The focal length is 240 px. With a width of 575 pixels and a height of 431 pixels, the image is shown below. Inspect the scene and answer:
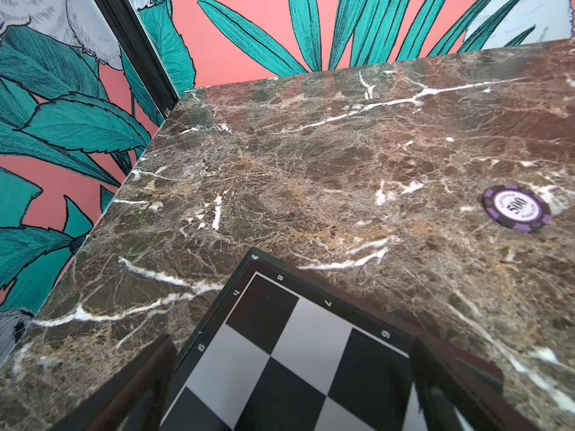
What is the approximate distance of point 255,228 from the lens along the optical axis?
213mm

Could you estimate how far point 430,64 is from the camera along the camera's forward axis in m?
0.316

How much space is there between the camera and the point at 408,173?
21.6 centimetres

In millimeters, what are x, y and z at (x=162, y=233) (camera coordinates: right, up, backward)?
(-118, -16, -230)

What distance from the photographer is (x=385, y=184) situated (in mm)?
214

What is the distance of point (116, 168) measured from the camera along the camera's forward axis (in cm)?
35.2

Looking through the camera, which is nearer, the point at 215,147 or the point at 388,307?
the point at 388,307

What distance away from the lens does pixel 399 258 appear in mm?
173

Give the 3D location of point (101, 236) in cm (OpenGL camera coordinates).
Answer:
(-18.3, -2.0, -24.1)

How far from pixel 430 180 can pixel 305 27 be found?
280mm

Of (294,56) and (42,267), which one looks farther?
(294,56)

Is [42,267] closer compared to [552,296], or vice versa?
[552,296]

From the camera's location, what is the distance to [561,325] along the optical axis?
0.437 feet

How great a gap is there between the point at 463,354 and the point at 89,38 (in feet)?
1.606

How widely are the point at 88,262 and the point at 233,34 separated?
0.340m

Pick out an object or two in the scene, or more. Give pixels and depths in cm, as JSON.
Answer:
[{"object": "purple poker chip", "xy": [518, 208], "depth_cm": 17.6}, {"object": "checkered board", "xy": [288, 355], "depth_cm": 12.5}]

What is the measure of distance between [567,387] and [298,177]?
211 millimetres

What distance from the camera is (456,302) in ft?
0.493
